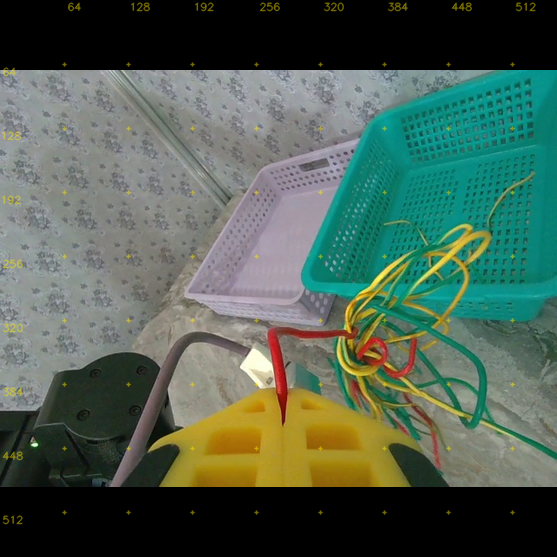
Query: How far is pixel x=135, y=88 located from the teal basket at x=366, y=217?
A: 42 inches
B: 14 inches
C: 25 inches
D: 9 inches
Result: C
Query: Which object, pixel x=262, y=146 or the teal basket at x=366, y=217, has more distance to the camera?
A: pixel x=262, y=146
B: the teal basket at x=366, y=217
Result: A
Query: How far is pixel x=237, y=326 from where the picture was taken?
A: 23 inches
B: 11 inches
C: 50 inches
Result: A
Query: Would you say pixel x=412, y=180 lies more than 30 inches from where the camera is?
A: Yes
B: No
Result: B
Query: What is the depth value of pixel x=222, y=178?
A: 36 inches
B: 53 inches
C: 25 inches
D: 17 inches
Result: A
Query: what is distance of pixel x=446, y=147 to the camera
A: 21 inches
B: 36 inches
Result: A
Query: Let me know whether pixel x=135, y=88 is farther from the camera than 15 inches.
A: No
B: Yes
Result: B
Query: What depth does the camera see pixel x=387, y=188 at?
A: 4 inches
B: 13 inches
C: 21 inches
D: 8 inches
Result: C
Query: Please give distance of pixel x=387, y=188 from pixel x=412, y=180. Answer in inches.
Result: 2 inches
